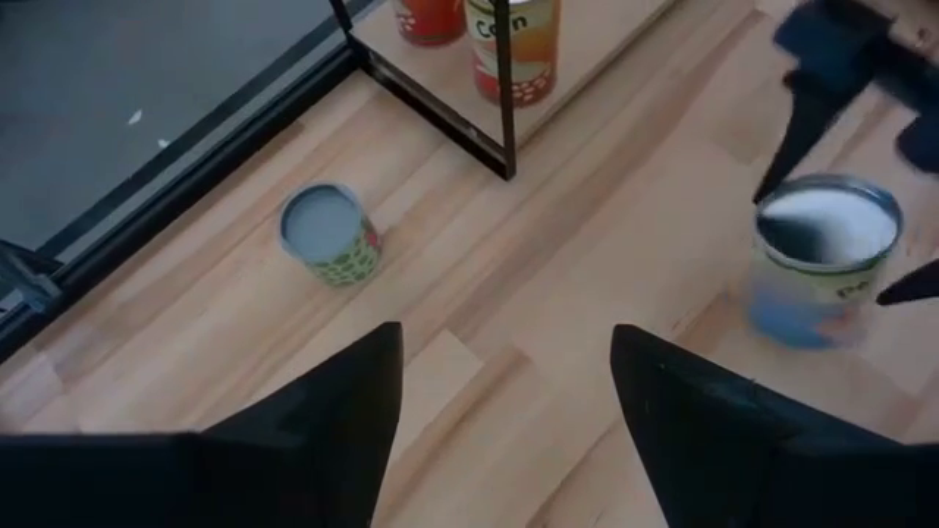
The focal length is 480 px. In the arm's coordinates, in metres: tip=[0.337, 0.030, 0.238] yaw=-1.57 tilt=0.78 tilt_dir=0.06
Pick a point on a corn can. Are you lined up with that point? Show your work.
Corn can: pixel (530, 53)
Spot straight below the gripper: (508, 442)
Gap right in the picture ~ 0.022 m
Gap up in the picture ~ 0.245 m
Picture right, in the arm's axes = (cos(yaw), sin(yaw)) = (cos(-1.57), sin(-1.57)) = (0.001, -1.000)
Picture up, in the arm's axes = (-sin(yaw), cos(yaw)) = (1.000, 0.001)
Move = gap right * picture right + gap up * picture up = 0.022 * (0.001, -1.000) + 0.245 * (1.000, 0.001) = (0.245, -0.022) m
Goal = tip + move = (0.337, 0.030) + (0.245, -0.022) = (0.582, 0.008) m
Length of the move = sqrt(0.245**2 + (-0.022)**2) = 0.246 m
Lined up (within 0.02 m)? 0.246 >= 0.02, so no
